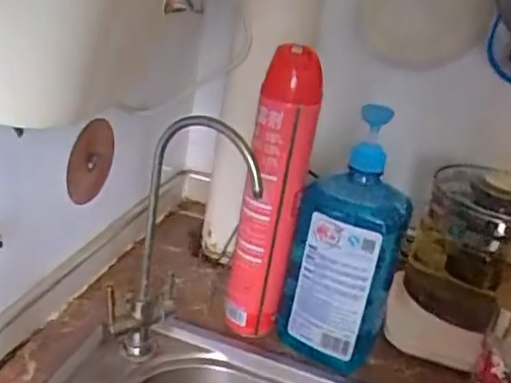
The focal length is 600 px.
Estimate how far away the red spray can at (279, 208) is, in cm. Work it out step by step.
Opposite edges: (300, 44), (250, 337)
Actual size ~ 32.8 cm
Size in the image = sqrt((300 - 250)**2 + (337 - 44)**2) = 297 px
Depth = focal length * actual size / size in the image = 600 * 32.8 / 297 = 66.3 cm
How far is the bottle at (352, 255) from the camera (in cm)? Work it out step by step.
Opposite edges: (383, 105), (314, 360)
Actual size ~ 28.2 cm
Size in the image = sqrt((383 - 314)**2 + (360 - 105)**2) = 264 px
Depth = focal length * actual size / size in the image = 600 * 28.2 / 264 = 64.1 cm
